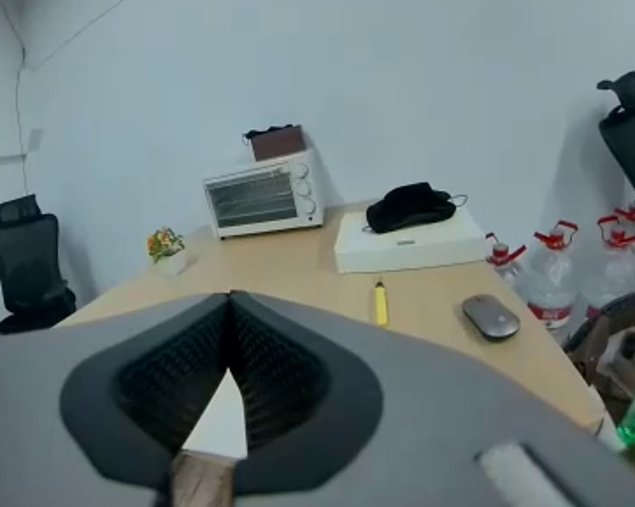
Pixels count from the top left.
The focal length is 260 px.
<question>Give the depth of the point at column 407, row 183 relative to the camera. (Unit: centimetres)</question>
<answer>Around 109.9 centimetres</answer>
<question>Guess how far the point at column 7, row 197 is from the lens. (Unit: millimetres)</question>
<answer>Around 1005 millimetres</answer>
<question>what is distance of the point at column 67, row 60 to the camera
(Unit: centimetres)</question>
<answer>Around 86.2 centimetres</answer>
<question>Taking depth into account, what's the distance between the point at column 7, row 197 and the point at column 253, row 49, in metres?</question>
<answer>Around 1.932 metres</answer>
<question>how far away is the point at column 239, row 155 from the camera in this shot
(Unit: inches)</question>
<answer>Around 42.9 inches</answer>
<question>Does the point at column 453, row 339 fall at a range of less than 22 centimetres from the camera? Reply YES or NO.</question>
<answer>NO</answer>
